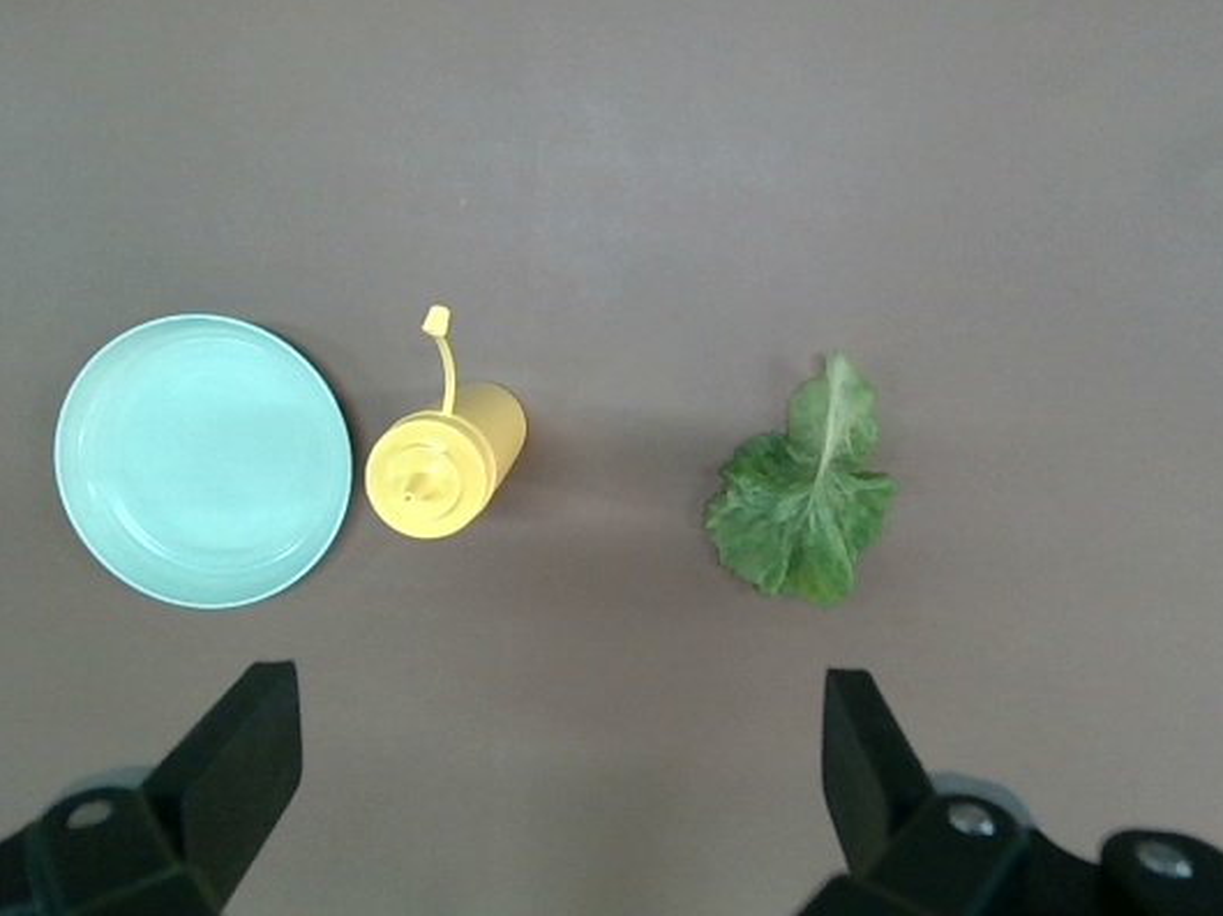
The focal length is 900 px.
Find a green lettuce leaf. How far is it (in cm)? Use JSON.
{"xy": [806, 497], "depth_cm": 59.5}
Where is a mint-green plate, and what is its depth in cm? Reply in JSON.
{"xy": [204, 462], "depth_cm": 60.5}
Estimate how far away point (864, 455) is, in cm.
60.0
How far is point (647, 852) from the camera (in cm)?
64.0
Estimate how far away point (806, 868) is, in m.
0.641
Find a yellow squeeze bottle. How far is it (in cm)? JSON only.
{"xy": [441, 467], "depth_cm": 43.8}
